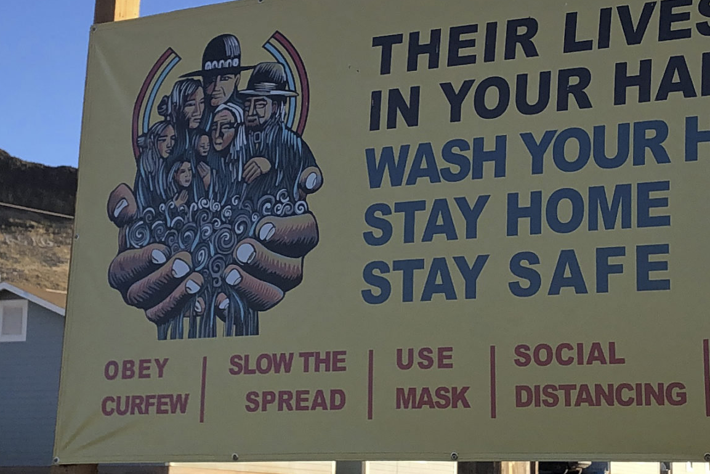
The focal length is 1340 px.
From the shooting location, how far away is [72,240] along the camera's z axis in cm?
610

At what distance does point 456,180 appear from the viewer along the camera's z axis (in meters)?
5.84

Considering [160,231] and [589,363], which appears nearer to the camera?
[589,363]

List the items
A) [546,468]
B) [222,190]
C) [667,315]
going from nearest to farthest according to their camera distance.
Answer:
[667,315] → [222,190] → [546,468]

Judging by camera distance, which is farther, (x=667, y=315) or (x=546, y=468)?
(x=546, y=468)

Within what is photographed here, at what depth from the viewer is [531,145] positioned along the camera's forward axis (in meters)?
5.72

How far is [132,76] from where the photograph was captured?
261 inches

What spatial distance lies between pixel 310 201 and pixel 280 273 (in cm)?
36

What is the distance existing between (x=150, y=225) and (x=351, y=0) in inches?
56.8

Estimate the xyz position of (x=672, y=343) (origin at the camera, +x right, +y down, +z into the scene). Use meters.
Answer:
(1.23, 0.41, 5.31)

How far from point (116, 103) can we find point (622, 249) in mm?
2638

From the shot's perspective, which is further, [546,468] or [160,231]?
[546,468]

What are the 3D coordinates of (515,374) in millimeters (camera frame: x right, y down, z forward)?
(659, 564, 5576)

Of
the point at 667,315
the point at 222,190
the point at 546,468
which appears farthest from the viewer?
the point at 546,468

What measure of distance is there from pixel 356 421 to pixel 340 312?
0.48 meters

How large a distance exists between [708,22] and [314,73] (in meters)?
1.78

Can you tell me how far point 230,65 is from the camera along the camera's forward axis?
6410mm

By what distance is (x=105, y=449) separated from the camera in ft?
20.5

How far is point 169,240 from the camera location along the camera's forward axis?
6.38 meters

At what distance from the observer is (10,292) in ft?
119

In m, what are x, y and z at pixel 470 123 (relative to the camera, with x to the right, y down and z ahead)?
(0.50, -0.50, 5.87)

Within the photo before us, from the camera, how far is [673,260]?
17.6ft

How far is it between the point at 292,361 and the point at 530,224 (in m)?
1.24
